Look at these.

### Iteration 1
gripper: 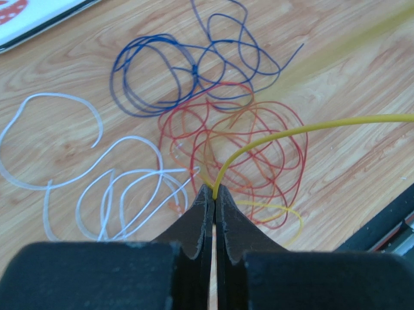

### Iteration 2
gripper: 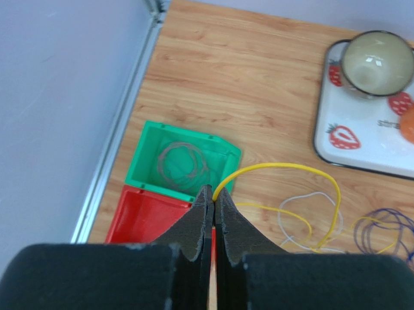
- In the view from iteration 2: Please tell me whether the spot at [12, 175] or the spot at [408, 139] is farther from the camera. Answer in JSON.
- {"result": "spot at [408, 139]"}
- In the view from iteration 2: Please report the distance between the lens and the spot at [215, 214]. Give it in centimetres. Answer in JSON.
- {"result_cm": 10.5}
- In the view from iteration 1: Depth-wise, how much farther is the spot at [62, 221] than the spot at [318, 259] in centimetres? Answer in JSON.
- {"result_cm": 27.5}
